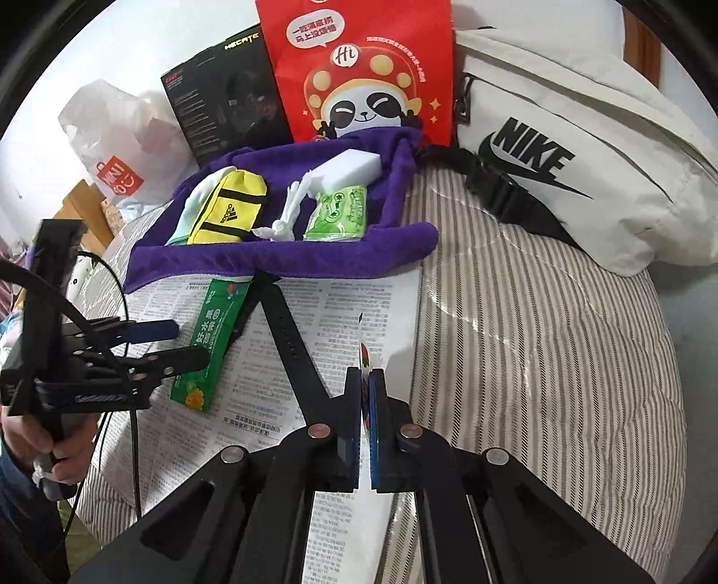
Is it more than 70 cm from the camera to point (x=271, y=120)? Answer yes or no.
no
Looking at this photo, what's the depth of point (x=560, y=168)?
Depth: 18.3 cm.
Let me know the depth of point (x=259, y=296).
It's 23.4 cm away.
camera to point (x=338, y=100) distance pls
The depth is 28.1 cm.
